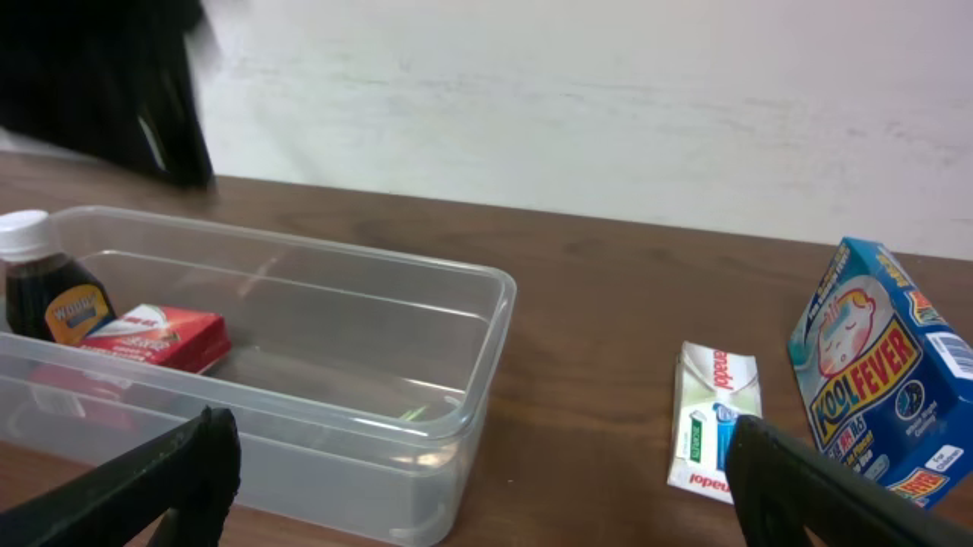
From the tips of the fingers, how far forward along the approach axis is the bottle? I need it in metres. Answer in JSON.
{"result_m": 0.188}

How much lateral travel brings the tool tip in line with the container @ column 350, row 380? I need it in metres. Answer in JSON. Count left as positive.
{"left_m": 0.094}

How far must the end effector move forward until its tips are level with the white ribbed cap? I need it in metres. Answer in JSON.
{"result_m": 0.189}

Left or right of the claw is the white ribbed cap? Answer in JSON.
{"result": "left"}

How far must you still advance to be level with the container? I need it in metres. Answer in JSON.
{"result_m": 0.211}

